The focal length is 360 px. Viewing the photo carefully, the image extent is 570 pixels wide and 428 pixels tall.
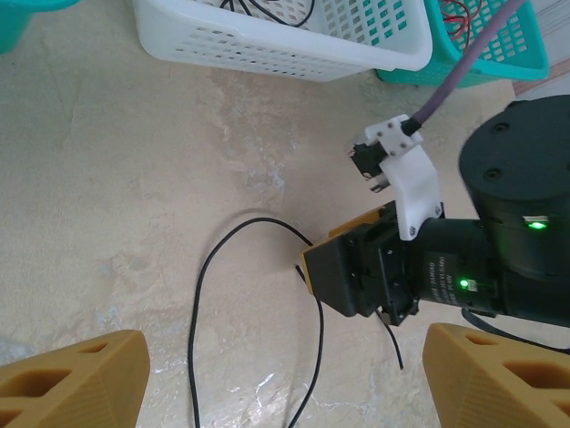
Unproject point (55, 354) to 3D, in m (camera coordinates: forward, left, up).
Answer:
(0.077, 0.050, -0.031)

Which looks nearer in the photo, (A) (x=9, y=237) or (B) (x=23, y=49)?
(A) (x=9, y=237)

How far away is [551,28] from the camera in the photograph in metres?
0.667

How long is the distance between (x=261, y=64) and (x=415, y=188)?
6.65 inches

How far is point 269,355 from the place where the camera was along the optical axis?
0.287 metres

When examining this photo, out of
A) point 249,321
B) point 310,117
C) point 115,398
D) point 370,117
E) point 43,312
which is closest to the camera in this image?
point 115,398

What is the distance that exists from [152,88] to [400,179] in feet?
0.653

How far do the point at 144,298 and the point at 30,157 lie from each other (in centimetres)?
11.7

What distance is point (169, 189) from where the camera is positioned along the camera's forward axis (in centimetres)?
26.7

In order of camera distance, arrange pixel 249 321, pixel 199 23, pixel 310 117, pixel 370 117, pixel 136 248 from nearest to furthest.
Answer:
pixel 199 23, pixel 136 248, pixel 249 321, pixel 310 117, pixel 370 117

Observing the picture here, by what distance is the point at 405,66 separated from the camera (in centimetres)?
29.1

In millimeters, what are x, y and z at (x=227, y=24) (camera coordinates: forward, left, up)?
(196, 32, 106)

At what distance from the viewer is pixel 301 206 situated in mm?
334

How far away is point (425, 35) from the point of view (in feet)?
1.025

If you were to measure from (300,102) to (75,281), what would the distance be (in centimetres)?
25.6

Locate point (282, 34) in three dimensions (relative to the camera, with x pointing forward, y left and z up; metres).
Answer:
(0.219, 0.001, 0.112)

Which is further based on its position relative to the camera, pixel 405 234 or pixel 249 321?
pixel 249 321

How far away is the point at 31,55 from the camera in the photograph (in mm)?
232

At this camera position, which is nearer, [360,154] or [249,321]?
[360,154]

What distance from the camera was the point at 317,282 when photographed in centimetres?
26.7

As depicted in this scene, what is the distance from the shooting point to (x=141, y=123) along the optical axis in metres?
0.265

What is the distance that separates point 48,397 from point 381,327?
0.342 meters

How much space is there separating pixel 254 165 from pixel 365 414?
25.2 cm
